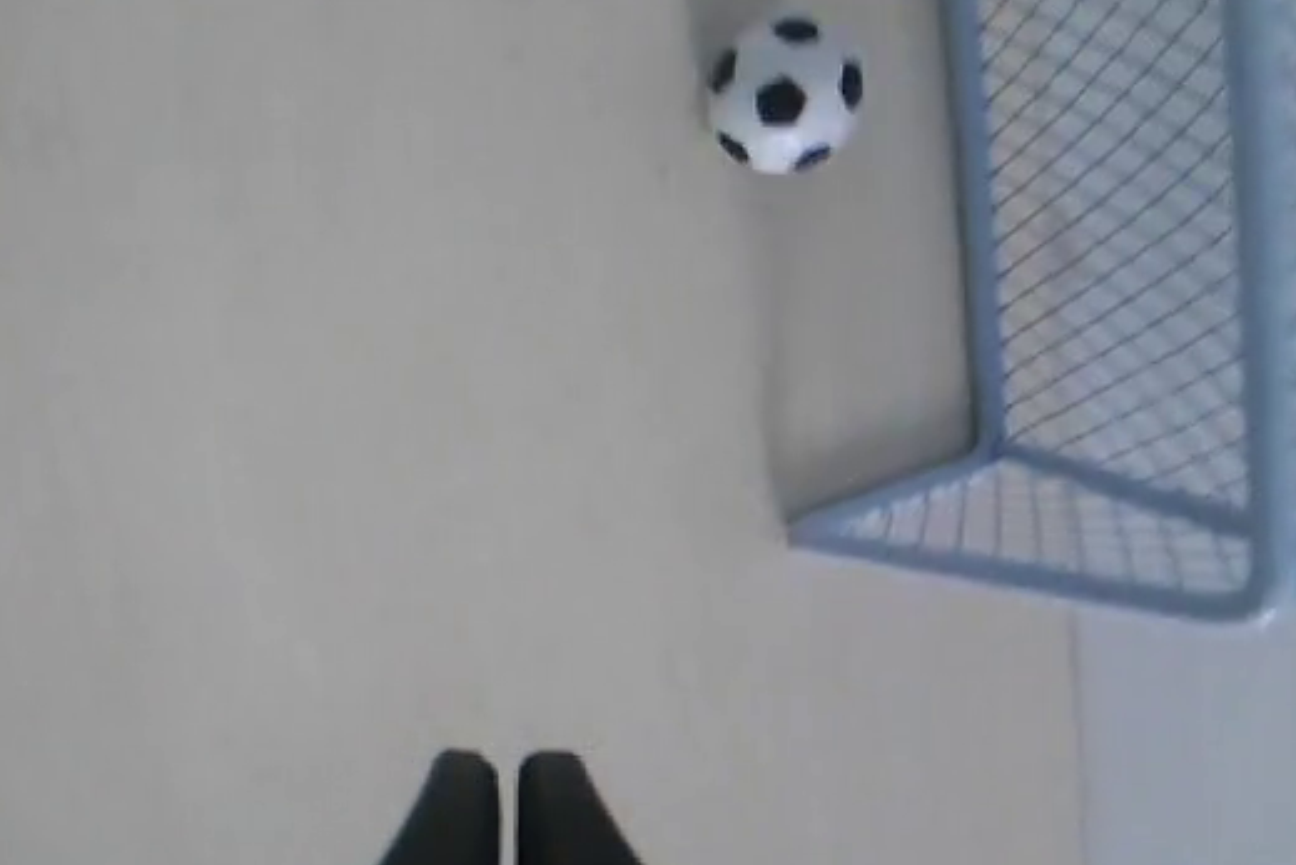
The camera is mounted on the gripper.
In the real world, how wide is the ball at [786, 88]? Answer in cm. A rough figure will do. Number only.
4
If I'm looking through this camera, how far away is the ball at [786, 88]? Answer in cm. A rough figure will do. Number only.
30
